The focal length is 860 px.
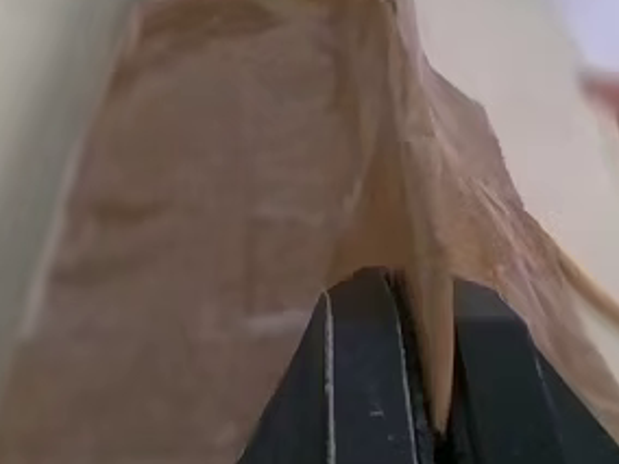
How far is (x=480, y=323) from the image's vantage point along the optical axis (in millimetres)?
74

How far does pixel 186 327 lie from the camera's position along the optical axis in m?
0.12

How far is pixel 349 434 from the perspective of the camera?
0.212 feet

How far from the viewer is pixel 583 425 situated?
0.219ft

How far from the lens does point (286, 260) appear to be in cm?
13.4

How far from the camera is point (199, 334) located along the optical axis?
0.404 ft

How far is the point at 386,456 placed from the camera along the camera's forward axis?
0.06m

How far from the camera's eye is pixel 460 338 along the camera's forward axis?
7.2 centimetres

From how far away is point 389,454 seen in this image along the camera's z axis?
6.4 cm
